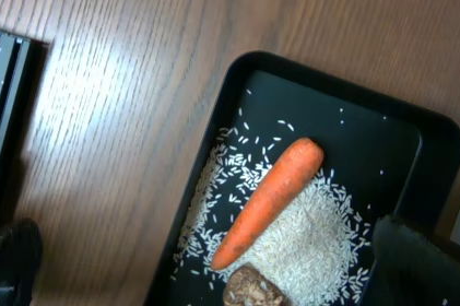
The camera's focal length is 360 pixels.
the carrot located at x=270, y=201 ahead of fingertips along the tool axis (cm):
15.2
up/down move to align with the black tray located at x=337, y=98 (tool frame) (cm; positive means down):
+5.0
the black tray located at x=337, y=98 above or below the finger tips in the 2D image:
above
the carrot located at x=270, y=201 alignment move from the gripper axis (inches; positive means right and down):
+2.0, +4.6
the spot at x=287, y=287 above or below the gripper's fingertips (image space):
below
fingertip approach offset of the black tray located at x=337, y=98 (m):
0.201
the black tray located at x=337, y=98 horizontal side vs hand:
right
